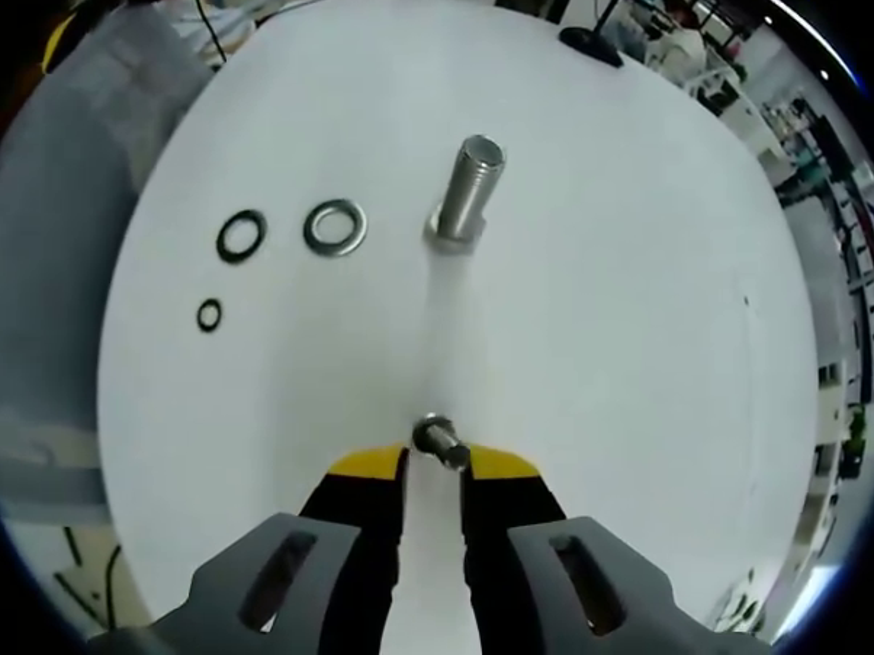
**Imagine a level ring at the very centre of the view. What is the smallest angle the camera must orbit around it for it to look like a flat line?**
76°.

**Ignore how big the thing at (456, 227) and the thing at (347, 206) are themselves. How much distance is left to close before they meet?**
1.2 inches.

